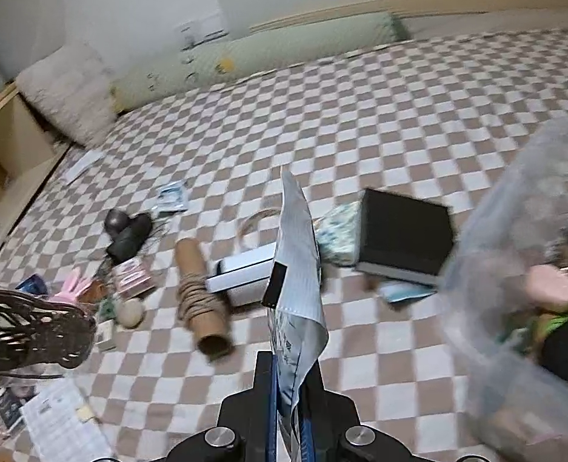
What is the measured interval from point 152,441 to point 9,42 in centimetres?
147.3

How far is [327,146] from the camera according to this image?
26.07 inches

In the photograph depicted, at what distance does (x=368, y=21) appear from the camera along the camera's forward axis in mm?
935

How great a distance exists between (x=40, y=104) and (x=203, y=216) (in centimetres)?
70.5

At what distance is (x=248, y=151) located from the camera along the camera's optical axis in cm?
73.1

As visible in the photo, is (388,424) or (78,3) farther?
(78,3)

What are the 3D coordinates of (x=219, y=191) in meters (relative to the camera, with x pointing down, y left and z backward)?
(-0.071, 0.116, -0.665)

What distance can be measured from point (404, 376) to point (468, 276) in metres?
0.20

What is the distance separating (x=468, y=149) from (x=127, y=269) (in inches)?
23.16

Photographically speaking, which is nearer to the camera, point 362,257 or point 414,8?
point 362,257

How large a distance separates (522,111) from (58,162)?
122.0 cm

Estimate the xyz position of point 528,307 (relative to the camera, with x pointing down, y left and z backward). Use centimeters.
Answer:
(5.7, -19.7, -25.1)

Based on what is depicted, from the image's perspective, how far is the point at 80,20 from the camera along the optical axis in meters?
1.00

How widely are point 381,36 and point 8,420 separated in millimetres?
1204

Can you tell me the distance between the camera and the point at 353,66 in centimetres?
88.8

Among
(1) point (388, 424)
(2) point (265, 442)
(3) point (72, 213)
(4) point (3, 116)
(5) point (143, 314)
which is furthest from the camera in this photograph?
(4) point (3, 116)

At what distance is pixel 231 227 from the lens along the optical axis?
0.59m

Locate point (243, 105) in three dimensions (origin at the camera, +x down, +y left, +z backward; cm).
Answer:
(-31.6, 10.1, -89.9)

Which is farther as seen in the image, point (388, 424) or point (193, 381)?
point (193, 381)

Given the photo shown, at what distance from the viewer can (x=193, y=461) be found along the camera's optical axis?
0.06 m

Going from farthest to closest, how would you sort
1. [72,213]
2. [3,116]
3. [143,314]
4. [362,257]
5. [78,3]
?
[78,3], [3,116], [72,213], [143,314], [362,257]

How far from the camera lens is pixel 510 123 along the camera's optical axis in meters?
0.57

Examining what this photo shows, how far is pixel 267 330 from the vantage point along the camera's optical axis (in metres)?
0.43
